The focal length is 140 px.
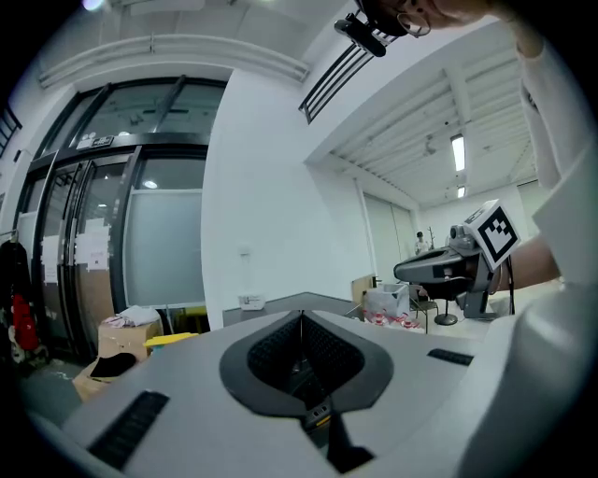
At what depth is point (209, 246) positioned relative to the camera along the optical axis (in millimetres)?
1084

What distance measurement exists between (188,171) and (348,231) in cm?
227.9

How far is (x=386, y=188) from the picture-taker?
10.057 ft

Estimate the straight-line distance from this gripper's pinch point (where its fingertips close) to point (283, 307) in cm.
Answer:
72.9

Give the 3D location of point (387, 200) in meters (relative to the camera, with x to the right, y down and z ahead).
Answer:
(2.482, -1.165, 3.468)

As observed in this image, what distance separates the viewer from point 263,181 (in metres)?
1.437

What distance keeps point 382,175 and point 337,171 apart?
4.603 ft

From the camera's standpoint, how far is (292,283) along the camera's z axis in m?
1.427

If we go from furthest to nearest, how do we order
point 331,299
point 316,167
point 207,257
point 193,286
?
point 316,167
point 193,286
point 207,257
point 331,299

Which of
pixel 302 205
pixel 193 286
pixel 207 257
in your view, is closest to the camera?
pixel 207 257

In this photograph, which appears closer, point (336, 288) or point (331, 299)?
point (331, 299)

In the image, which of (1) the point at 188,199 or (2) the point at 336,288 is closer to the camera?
(1) the point at 188,199

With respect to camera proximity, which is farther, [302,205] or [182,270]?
[302,205]

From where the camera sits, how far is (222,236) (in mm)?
1155

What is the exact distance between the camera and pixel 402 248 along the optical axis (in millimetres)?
3560

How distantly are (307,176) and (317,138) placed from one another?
50.4 centimetres

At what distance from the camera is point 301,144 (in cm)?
179.6

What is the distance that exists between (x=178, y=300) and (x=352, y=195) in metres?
2.797

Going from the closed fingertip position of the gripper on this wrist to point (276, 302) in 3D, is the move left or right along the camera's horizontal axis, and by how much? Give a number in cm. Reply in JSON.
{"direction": "left", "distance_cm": 15.0}

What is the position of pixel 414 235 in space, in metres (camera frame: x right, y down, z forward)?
(4.327, -0.228, 4.384)

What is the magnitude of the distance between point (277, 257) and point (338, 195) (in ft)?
4.476

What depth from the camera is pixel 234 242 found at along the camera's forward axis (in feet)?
3.946

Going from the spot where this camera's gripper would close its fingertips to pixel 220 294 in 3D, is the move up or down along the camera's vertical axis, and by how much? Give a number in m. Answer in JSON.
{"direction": "down", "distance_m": 0.397}

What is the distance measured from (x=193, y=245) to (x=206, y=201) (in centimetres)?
50.2

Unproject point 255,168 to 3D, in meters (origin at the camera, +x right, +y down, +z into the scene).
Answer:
(-0.470, -0.808, 1.408)

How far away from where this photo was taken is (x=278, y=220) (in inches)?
57.36

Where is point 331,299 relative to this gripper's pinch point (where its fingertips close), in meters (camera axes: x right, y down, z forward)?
(0.189, 0.292, 0.687)
